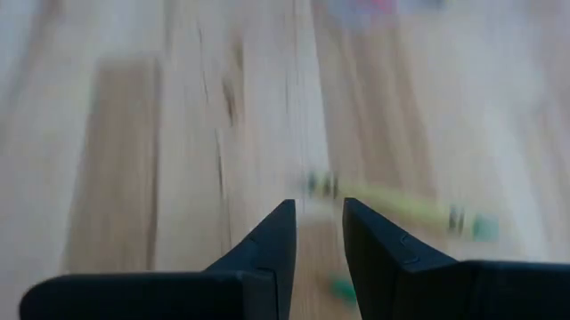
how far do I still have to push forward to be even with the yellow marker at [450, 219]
~26 millimetres
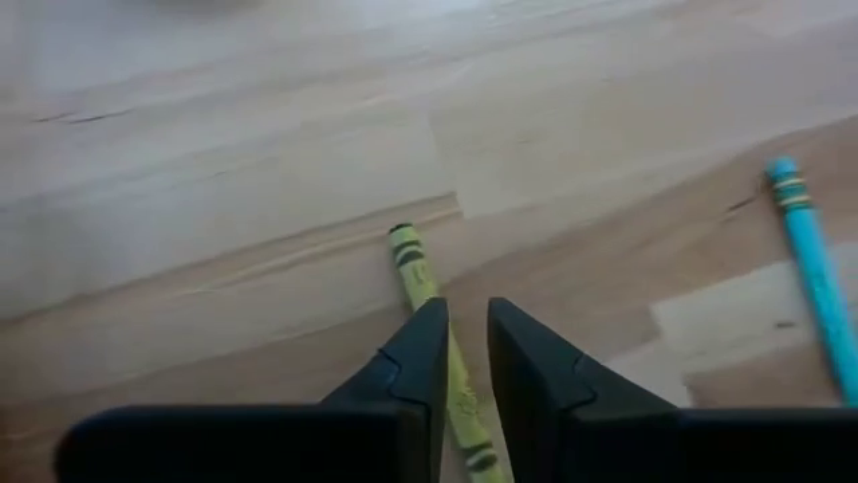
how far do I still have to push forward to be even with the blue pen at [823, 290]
~45 millimetres
